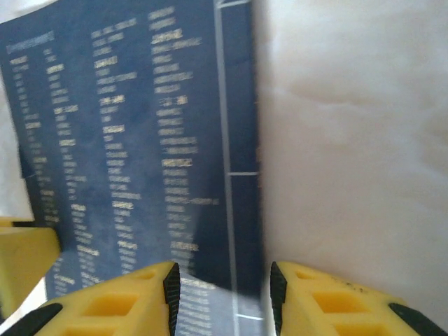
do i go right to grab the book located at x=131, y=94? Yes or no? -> No
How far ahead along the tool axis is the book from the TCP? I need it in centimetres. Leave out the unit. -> 4.1
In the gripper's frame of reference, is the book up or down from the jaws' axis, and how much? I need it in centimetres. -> up 5.3
